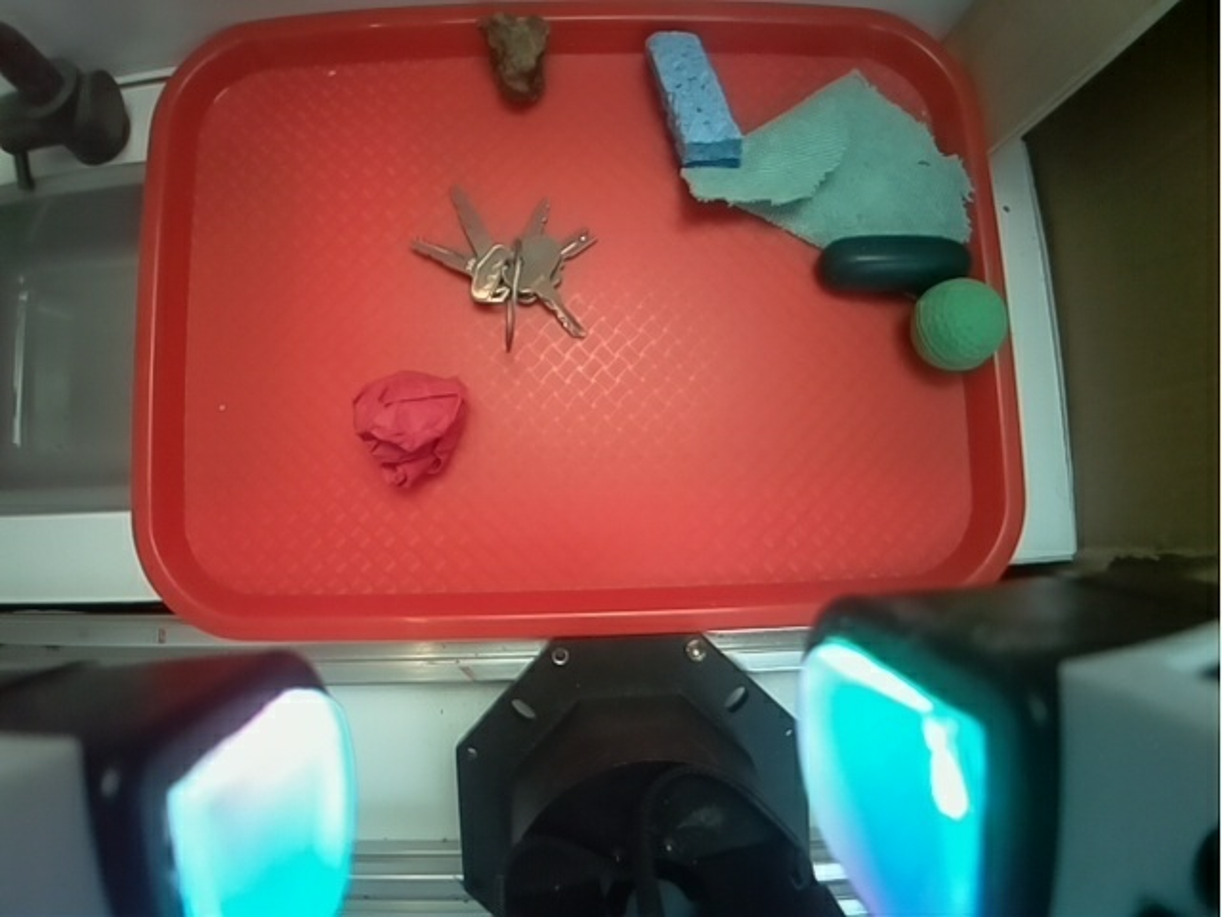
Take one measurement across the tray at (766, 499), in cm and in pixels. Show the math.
Physical size: about 36.2 cm
Opposite edges: (138, 333), (905, 306)
Size in pixels = sqrt((905 - 138)^2 + (333 - 306)^2) = 767 px
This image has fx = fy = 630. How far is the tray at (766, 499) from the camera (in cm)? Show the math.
Depth = focal length * physical size / size in pixels = 630 * 36.2 / 767 = 29.7 cm
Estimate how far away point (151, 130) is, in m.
0.29
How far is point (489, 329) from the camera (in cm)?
29.5
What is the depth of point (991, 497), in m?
0.28
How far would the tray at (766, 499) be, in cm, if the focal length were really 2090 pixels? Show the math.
Depth = focal length * physical size / size in pixels = 2090 * 36.2 / 767 = 98.6 cm
